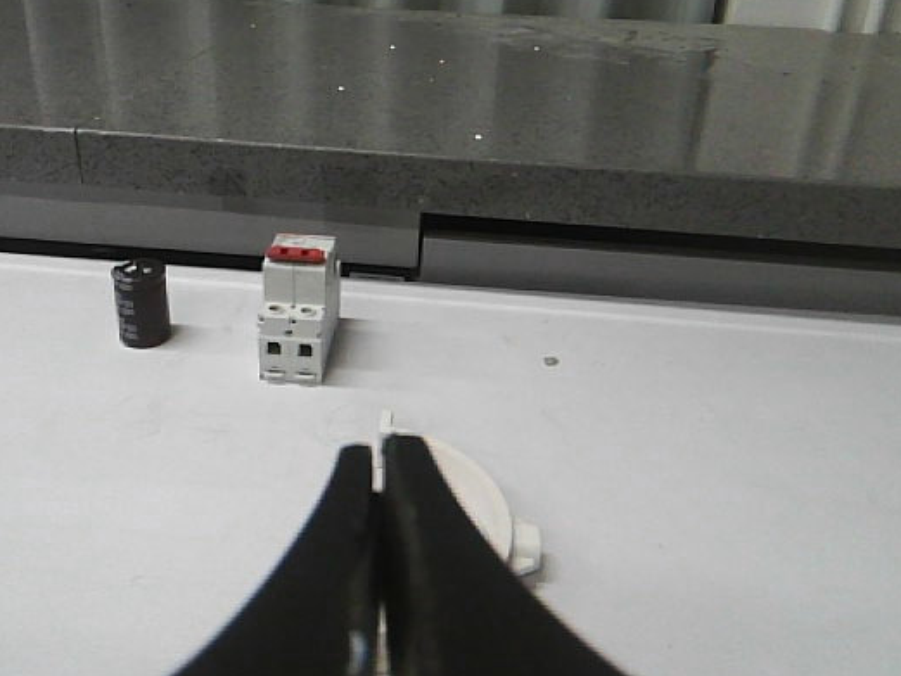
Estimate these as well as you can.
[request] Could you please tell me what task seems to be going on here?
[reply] A gripper seems to be reaching toward a round, off-white object on a white surface.
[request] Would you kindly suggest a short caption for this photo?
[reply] Gripper above small electrical parts
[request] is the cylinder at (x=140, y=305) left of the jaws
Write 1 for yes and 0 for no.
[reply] 1
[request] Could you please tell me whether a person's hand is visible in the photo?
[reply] No, there is no person's hand in view.
